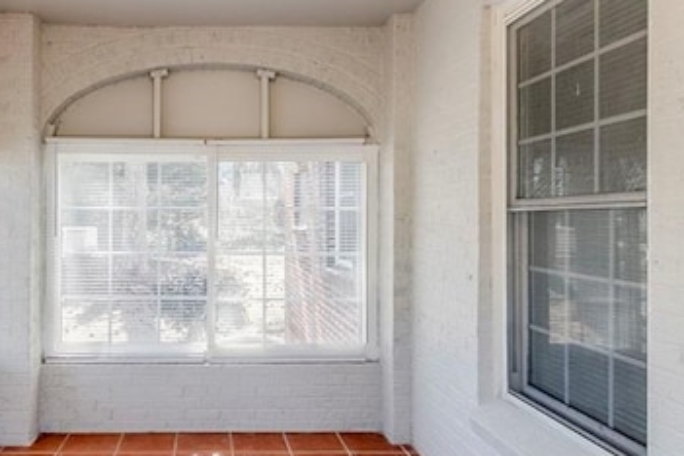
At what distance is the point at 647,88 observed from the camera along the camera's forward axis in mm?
2209

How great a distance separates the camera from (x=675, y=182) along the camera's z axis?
204 cm

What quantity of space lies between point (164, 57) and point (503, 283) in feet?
8.70

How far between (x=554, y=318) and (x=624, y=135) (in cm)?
85

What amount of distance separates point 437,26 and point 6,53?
2680mm

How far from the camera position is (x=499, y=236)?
10.7 ft

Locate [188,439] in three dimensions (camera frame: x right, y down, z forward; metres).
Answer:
(-1.05, 1.44, 4.13)

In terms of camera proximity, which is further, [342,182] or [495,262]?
[342,182]

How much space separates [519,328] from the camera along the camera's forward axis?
10.4 feet

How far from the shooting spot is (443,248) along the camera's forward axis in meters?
3.76

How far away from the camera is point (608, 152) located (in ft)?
8.35

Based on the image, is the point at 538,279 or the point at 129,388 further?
the point at 129,388

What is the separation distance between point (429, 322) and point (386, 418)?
0.89m

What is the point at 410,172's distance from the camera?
4.33 m

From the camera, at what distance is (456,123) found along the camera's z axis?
361 centimetres

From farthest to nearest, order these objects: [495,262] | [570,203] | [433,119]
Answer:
[433,119] > [495,262] > [570,203]

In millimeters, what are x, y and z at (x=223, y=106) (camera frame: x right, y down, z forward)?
(-857, -861, 4486)

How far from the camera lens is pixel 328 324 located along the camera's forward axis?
4.49 m

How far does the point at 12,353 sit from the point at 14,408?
363mm

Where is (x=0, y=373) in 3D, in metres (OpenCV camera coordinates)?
(-2.21, 0.94, 3.78)

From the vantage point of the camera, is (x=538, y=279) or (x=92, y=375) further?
(x=92, y=375)

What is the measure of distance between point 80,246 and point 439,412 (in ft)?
8.46

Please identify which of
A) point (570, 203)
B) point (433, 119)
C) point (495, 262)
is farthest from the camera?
point (433, 119)
